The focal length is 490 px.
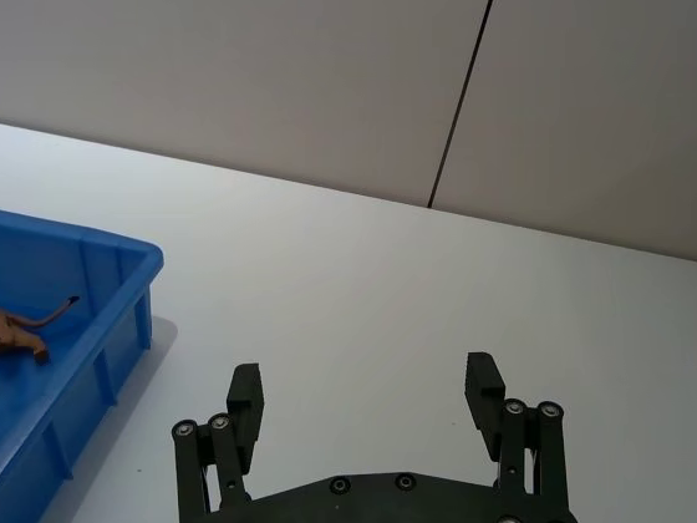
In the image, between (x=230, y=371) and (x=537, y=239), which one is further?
(x=537, y=239)

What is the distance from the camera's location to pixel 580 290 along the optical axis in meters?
0.480

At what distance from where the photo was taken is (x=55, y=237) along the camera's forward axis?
12.03 inches

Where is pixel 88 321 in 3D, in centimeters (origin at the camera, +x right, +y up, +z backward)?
(-18.0, -4.2, -34.0)

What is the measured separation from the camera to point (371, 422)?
325 mm

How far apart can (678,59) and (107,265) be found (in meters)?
0.513

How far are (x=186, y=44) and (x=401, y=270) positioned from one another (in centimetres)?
31.5

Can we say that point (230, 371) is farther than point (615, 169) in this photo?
No

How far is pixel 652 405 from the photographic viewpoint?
1.235 feet

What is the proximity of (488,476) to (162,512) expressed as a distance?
7.50 inches

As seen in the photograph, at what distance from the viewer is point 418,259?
476 millimetres

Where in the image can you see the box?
(105, 259)

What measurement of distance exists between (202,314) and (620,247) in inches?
18.63

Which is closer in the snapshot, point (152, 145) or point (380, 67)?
point (380, 67)

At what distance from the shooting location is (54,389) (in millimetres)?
218

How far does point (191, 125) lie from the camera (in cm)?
54.0

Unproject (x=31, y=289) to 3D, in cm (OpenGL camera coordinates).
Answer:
(-21.5, -1.9, -33.2)

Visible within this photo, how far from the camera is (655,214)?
53.9 centimetres
